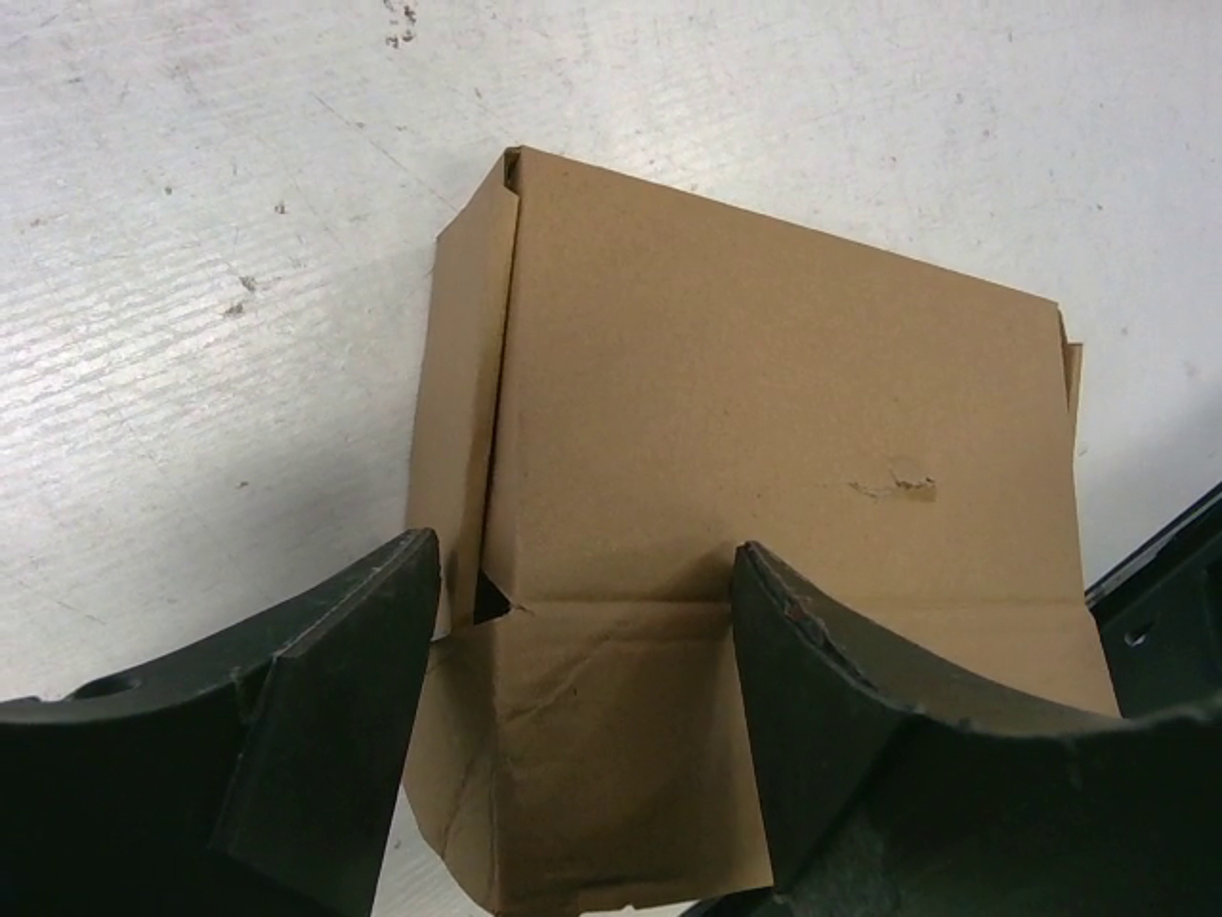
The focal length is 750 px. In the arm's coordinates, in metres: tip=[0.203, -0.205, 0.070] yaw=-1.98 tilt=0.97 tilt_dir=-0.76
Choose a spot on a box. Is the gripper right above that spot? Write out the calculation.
Box: at (766, 421)
Going straight down, the gripper lands at: (582, 553)
Error right in the image ≈ 0.042 m
Error up in the image ≈ 0.027 m
Image right, in the arm's axes = (cos(yaw), sin(yaw)) = (cos(-1.98), sin(-1.98)) = (-0.398, -0.917)
Image up, in the arm's axes = (-sin(yaw), cos(yaw)) = (0.917, -0.398)
Move = error right × image right + error up × image up = 0.042 × (-0.398, -0.917) + 0.027 × (0.917, -0.398) = (0.008, -0.049) m
Target = tip + move = (0.203, -0.205) + (0.008, -0.049) = (0.211, -0.254) m
Distance to move = √(0.008² + (-0.049)²) = 0.050 m
Lined up (within 0.02 m)? 0.050 ≥ 0.02, so no
